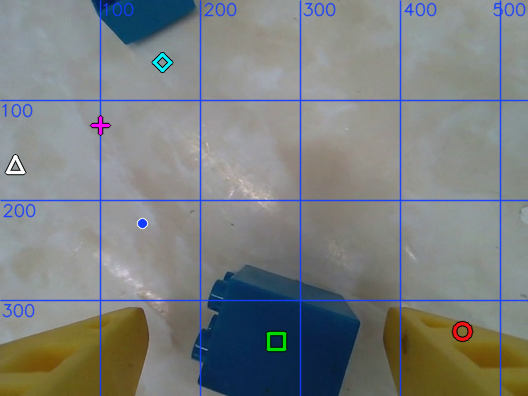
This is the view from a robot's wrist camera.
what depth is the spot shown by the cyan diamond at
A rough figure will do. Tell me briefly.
Roughly 13 cm.

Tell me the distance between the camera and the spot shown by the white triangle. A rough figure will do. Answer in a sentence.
The camera is 13 cm from the spot shown by the white triangle.

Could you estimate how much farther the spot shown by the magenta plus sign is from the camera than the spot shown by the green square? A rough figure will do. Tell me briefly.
4 cm behind.

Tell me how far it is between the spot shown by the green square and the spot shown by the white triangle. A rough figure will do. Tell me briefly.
Somewhere around 13 cm.

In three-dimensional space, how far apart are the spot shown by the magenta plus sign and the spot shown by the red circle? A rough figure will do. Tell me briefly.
I'd say 14 cm.

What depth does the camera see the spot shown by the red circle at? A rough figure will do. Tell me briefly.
Around 7 cm.

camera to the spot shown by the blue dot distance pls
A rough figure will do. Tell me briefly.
That's 13 cm.

